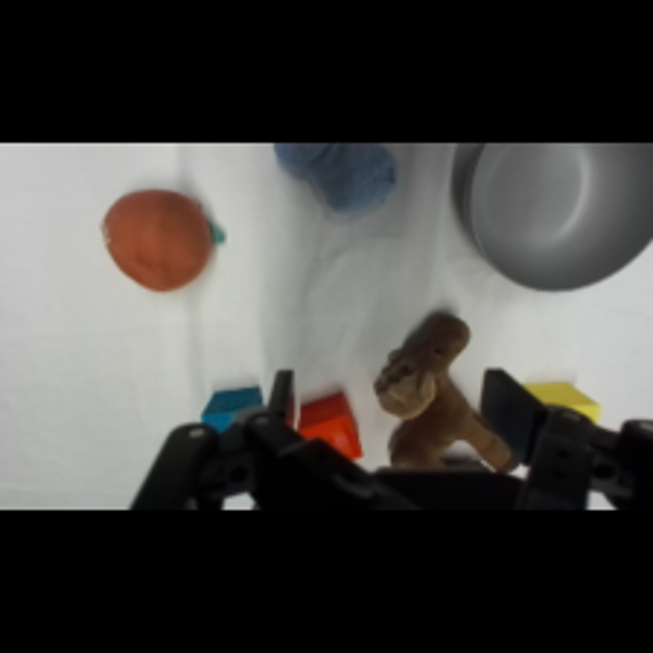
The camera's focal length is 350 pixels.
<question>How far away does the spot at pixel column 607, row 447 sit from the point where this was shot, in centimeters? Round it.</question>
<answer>That's 10 centimeters.</answer>
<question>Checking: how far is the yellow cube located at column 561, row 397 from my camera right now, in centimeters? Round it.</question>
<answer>Depth: 40 centimeters.</answer>
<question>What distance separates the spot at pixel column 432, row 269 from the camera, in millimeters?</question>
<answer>It's roughly 383 millimeters from the lens.</answer>
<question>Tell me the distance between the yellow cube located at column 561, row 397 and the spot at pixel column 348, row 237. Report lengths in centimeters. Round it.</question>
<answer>Just about 30 centimeters.</answer>
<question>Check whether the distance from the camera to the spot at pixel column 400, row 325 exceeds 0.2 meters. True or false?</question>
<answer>true</answer>
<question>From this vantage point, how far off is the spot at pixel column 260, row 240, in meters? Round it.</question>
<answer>0.37 meters from the camera.</answer>
